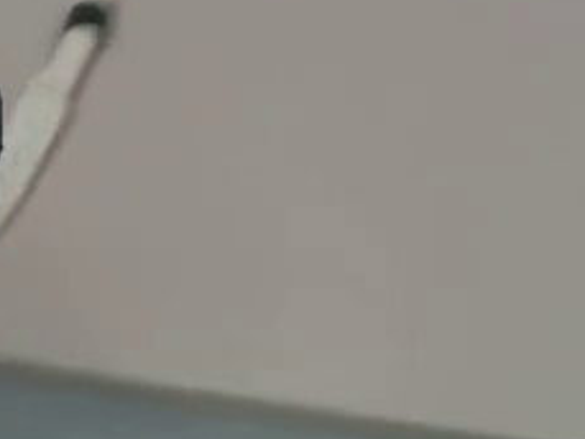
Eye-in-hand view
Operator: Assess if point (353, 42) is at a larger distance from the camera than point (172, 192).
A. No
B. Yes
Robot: B.
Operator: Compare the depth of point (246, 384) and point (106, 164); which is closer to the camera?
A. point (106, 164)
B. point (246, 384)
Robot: B.
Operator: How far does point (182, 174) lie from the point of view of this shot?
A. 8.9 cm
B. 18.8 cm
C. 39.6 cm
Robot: C.
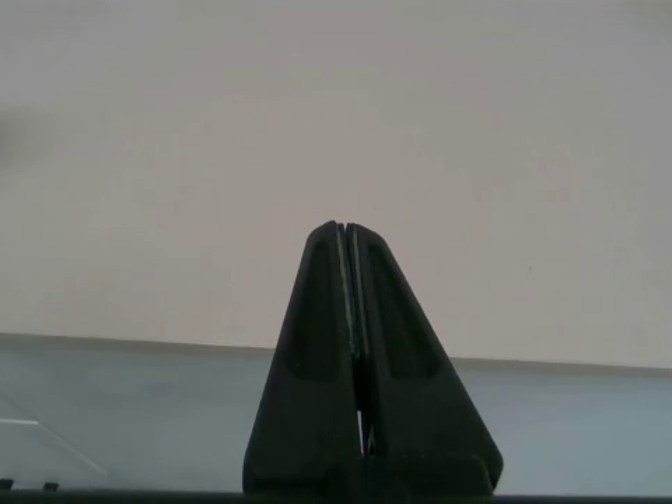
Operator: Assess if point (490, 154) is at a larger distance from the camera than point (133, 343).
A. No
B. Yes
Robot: B.
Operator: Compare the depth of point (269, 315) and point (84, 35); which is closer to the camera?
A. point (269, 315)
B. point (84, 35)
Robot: A.
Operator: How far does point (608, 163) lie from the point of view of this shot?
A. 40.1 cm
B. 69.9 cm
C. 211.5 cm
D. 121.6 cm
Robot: A.
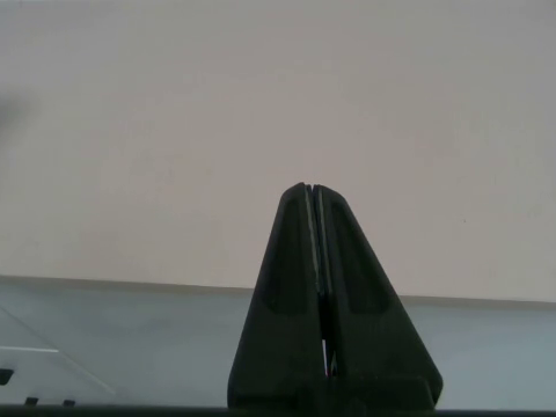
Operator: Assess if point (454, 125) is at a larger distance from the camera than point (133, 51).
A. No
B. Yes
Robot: A.
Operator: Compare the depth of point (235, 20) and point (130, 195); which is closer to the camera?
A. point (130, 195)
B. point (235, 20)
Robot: A.
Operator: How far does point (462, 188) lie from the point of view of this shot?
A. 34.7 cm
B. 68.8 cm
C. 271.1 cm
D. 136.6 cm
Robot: A.
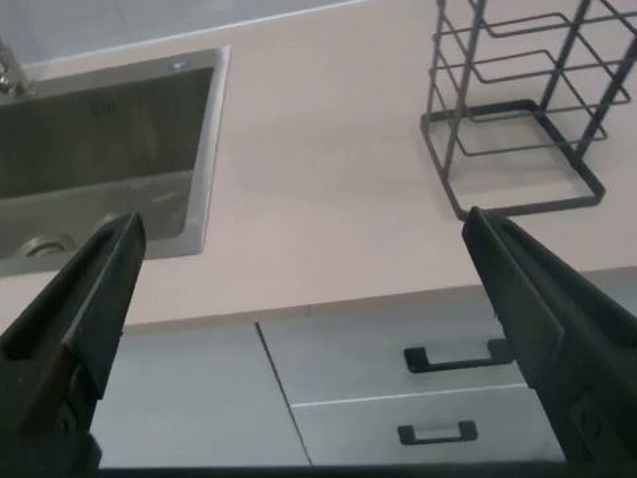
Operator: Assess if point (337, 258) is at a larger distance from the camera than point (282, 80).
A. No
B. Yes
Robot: A.
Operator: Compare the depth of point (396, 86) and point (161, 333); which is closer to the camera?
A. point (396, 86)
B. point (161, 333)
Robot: B.
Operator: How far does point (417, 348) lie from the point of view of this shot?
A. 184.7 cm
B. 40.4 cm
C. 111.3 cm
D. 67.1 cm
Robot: B.
